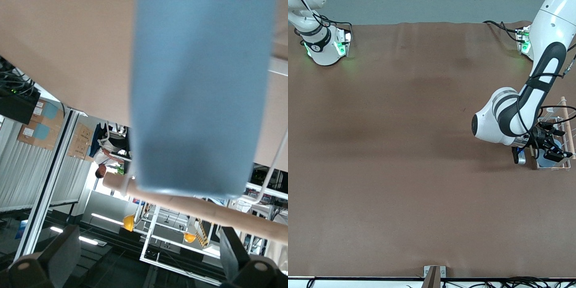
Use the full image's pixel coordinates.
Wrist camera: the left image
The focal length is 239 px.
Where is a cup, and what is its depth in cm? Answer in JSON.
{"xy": [203, 98], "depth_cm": 12.2}
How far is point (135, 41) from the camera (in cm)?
13.2
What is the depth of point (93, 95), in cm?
62.7
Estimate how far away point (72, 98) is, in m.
0.720
